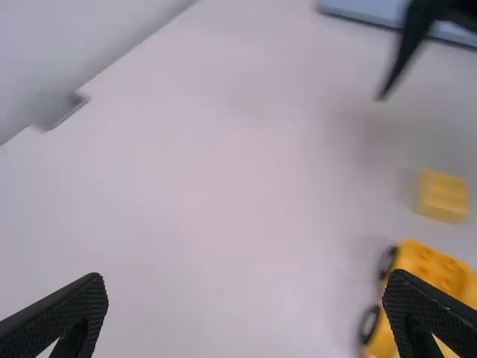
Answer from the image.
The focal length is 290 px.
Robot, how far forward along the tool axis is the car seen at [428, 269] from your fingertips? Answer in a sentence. The gripper's remaining advance to be level with the car seen at [428, 269] is 0.086 meters.
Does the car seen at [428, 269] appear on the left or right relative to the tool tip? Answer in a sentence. With respect to the fingers, the car seen at [428, 269] is located on the right.
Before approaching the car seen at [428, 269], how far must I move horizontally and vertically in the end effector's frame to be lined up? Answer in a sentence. To center the car seen at [428, 269] on the tool axis, the gripper moves 0.130 meters right and 0.073 meters down.
